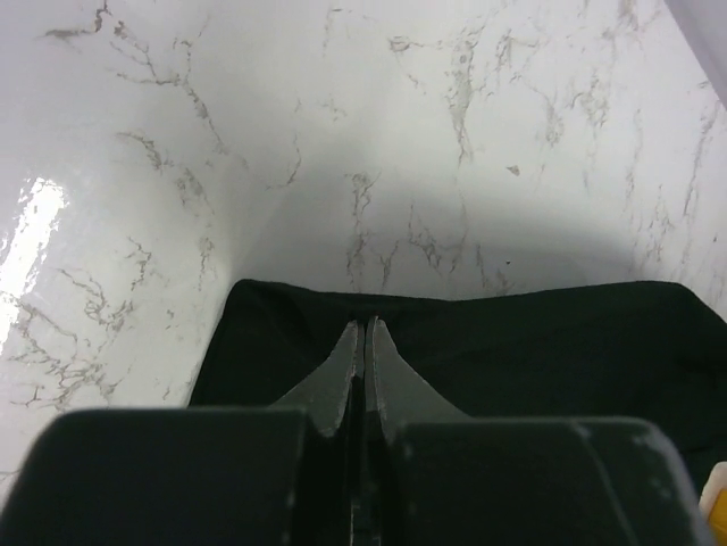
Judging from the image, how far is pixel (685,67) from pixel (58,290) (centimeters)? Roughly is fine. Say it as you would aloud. Forty-five centimetres.
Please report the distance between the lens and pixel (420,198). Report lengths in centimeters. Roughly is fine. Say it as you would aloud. Twenty-six centimetres.
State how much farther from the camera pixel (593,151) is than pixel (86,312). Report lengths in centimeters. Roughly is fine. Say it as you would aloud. Fourteen centimetres.
